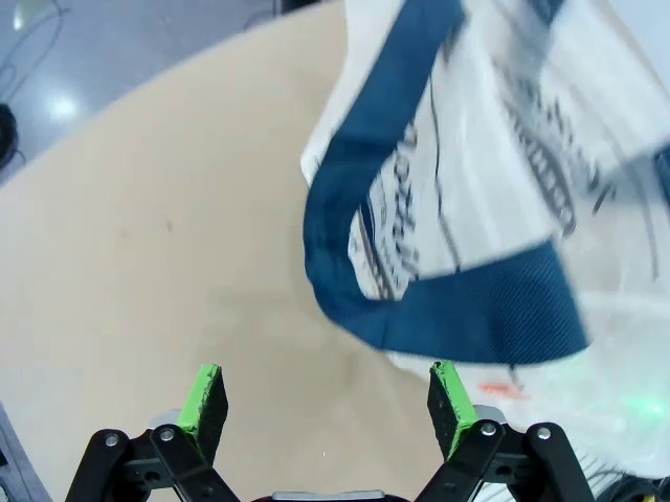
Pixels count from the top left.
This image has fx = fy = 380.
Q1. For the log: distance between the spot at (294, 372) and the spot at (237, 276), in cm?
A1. 11.3 centimetres

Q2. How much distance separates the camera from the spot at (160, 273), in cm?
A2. 37.5 centimetres

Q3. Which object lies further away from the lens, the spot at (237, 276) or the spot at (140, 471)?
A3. The spot at (237, 276)

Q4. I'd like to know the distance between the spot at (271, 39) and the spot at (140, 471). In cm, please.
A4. 48.6 centimetres

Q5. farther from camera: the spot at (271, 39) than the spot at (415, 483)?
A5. Yes

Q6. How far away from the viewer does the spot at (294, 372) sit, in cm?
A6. 36.5 centimetres

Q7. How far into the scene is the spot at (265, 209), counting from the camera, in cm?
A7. 39.4 centimetres

